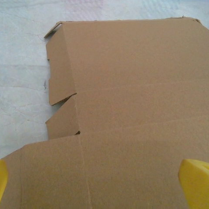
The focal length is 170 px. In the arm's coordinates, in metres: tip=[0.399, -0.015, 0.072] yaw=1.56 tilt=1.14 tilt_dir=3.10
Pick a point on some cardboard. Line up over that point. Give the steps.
Cardboard: at (137, 109)
Going straight down, the gripper lands at: (90, 181)
Error right in the picture ≈ 0.040 m
Error up in the picture ≈ 0.059 m
Picture right, in the arm's axes = (cos(yaw), sin(yaw)) = (cos(1.56), sin(1.56)) = (0.011, 1.000)
Picture up, in the arm's axes = (-sin(yaw), cos(yaw)) = (-1.000, 0.011)
Move = error right × picture right + error up × picture up = 0.040 × (0.011, 1.000) + 0.059 × (-1.000, 0.011) = (-0.059, 0.041) m
Target = tip + move = (0.399, -0.015) + (-0.059, 0.041) = (0.340, 0.026) m
Length of the move = √((-0.059)² + 0.041²) = 0.072 m
Lined up before moving (within 0.02 m)? 0.072 ≥ 0.02, so no
